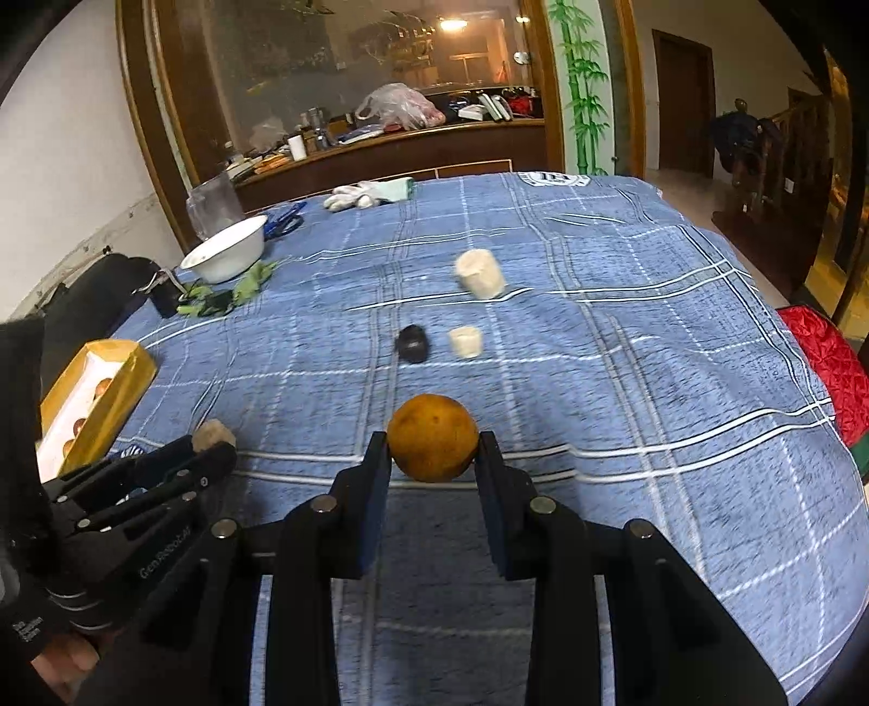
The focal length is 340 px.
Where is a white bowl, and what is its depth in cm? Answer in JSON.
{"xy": [231, 251], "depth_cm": 37.2}
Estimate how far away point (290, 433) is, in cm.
19.5
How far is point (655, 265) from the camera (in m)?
0.248
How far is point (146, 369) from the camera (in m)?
0.263
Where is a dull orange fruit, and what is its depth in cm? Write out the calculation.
Location: (433, 437)
Opposite edges: (405, 402), (459, 474)
Size in the image = sqrt((459 - 405)**2 + (474 - 402)**2) = 90 px
Actual size ~ 3.0 cm
Distance from the camera = focal length * actual size / size in the image = 340 * 3.0 / 90 = 11.3 cm
